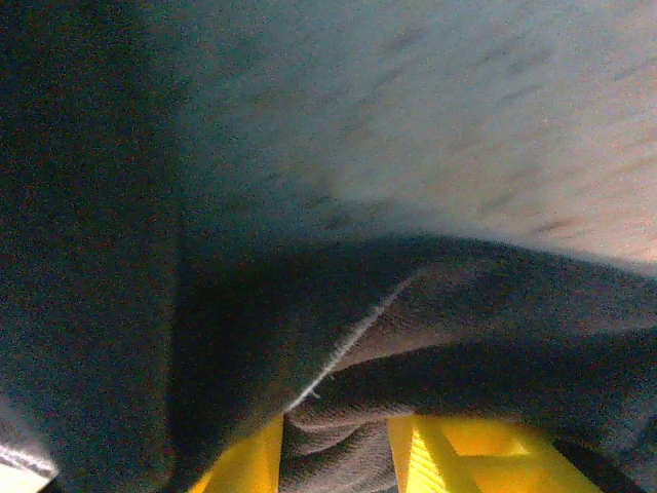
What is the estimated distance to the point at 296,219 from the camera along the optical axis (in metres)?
0.06

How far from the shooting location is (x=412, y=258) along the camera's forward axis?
6.1 cm

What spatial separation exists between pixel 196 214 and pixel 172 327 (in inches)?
0.72

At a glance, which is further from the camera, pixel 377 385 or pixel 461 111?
pixel 377 385

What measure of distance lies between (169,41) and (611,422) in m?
0.09

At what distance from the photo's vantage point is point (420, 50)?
0.04 metres

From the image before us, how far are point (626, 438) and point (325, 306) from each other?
2.19 inches

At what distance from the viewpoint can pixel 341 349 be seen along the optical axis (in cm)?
6.3

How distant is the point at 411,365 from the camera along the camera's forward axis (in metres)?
0.07

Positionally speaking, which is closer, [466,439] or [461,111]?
[461,111]

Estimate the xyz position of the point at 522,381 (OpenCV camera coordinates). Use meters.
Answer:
(0.033, 0.022, 0.068)

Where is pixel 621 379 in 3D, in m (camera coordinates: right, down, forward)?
(0.049, 0.021, 0.066)

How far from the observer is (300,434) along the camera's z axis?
0.271 ft

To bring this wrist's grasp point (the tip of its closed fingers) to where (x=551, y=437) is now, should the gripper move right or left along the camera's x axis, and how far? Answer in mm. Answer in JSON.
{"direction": "right", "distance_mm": 35}

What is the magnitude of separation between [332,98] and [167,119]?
0.02m

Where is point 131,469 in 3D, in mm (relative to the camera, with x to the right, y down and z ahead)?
(-28, 31, 57)

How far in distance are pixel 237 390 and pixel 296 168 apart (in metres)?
0.04

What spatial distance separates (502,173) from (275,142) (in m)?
0.03

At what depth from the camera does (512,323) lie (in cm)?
6.5

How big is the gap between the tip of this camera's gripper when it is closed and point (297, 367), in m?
0.03

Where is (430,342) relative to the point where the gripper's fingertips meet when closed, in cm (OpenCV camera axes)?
(1.6, -1.9, -2.5)

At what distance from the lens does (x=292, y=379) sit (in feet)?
0.21

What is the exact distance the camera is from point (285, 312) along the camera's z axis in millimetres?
64
